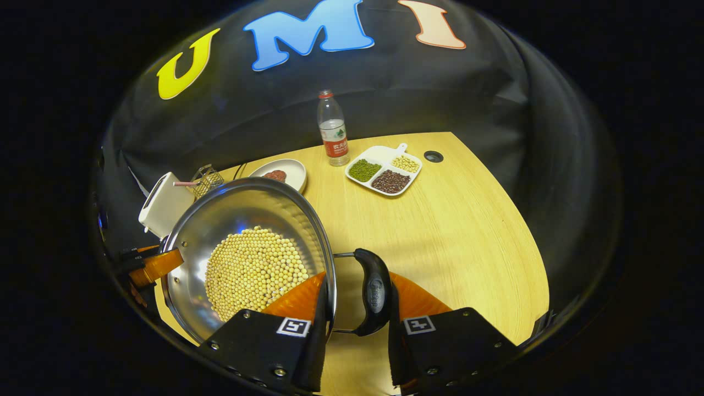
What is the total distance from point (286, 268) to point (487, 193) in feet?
1.41

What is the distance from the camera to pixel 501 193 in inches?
12.53

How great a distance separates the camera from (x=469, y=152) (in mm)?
430

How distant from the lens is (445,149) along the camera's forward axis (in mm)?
450

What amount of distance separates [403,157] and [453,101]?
0.30 m

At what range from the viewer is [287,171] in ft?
1.54

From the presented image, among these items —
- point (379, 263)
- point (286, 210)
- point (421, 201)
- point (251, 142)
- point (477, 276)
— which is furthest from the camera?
point (251, 142)

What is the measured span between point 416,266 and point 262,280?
0.753 ft

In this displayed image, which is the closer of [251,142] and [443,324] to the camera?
[443,324]

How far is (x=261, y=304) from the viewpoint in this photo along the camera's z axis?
143 mm

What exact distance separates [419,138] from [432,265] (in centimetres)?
43.6

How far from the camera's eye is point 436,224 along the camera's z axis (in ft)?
1.00

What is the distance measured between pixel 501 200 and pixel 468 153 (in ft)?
0.66

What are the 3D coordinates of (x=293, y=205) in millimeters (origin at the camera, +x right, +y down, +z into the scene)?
(-61, 4, 174)

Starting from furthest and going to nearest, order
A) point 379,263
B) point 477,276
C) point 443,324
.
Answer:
point 477,276 → point 379,263 → point 443,324

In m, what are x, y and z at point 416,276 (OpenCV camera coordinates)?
(0.101, 0.136, 0.247)

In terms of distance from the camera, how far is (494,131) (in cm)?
43.9

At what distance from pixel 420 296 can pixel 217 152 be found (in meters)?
0.73

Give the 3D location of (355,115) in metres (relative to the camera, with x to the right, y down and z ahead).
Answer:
(0.007, -0.294, 0.468)

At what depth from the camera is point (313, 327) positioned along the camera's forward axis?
0.06 m

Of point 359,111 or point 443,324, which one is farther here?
point 359,111

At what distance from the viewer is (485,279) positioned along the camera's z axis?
211 mm

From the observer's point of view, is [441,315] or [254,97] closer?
[441,315]
